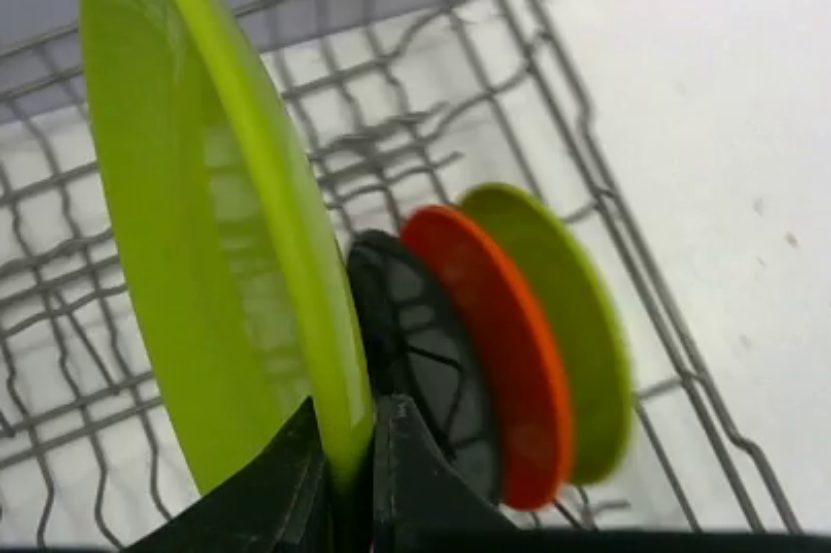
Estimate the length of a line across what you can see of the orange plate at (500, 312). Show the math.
Physical span ~ 13.6 cm
Edges: (445, 206), (557, 491)
Apparent span = sqrt((557 - 445)**2 + (491 - 206)**2) = 306 px
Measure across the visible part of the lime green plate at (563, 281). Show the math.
Physical span ~ 13.6 cm
Edges: (508, 186), (620, 461)
Apparent span = sqrt((620 - 508)**2 + (461 - 186)**2) = 297 px
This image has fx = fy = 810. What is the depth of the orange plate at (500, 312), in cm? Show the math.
Depth = focal length * physical span / apparent span = 810 * 13.6 / 306 = 36.0 cm
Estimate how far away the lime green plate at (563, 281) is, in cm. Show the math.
Depth = focal length * physical span / apparent span = 810 * 13.6 / 297 = 37.1 cm
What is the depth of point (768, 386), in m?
0.453
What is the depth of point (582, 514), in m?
0.426
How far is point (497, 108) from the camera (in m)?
0.470
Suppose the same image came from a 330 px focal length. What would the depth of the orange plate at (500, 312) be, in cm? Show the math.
Depth = focal length * physical span / apparent span = 330 * 13.6 / 306 = 14.7 cm
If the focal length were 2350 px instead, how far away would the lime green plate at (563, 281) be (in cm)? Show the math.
Depth = focal length * physical span / apparent span = 2350 * 13.6 / 297 = 107.6 cm
